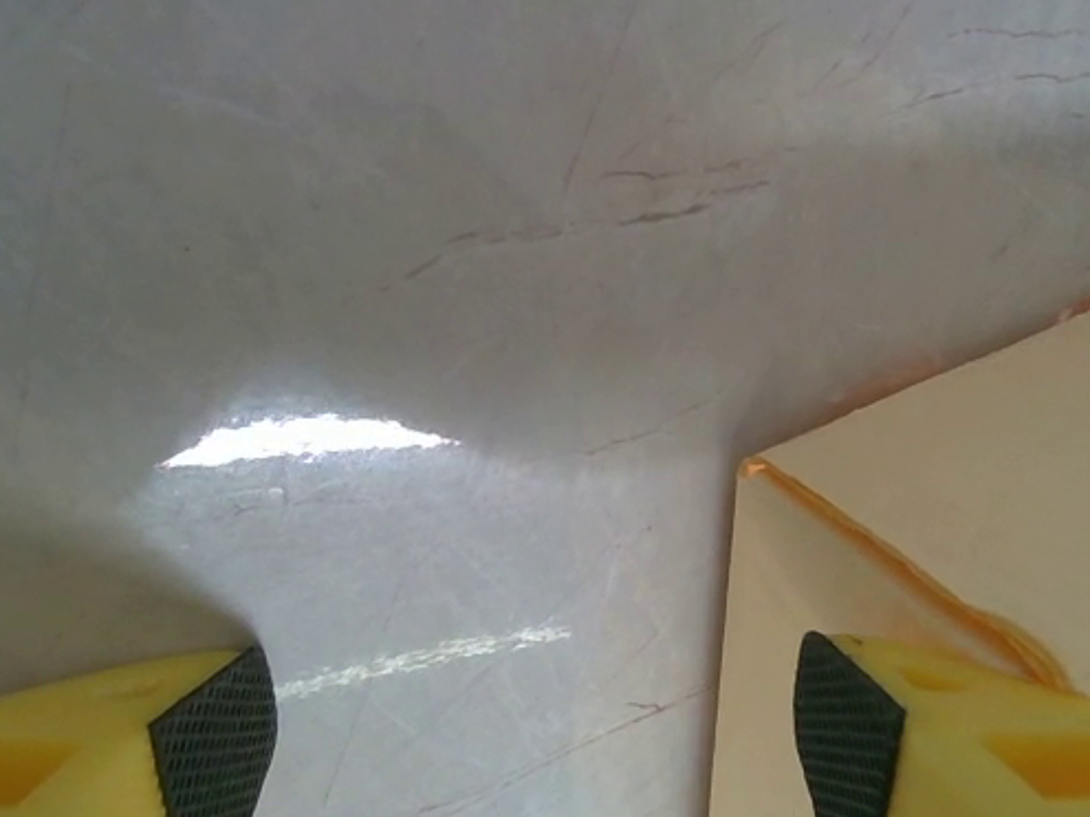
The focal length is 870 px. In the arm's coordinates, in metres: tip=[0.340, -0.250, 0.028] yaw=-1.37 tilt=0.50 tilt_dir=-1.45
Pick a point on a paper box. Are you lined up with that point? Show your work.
Paper box: pixel (1018, 481)
Spot straight below the gripper: (483, 612)
Offset right in the image ≈ 0.057 m
Offset up in the image ≈ 0.014 m
Image right, in the arm's axes = (cos(yaw), sin(yaw)) = (cos(-1.37), sin(-1.37)) = (0.199, -0.980)
Image up, in the arm's axes = (-sin(yaw), cos(yaw)) = (0.980, 0.199)
Move = offset right × image right + offset up × image up = 0.057 × (0.199, -0.980) + 0.014 × (0.980, 0.199) = (0.025, -0.053) m
New position = tip + move = (0.340, -0.250) + (0.025, -0.053) = (0.365, -0.303) m
Length of the move = √(0.025² + (-0.053)²) = 0.059 m
Lined up (within 0.02 m)? 0.059 ≥ 0.02, so no
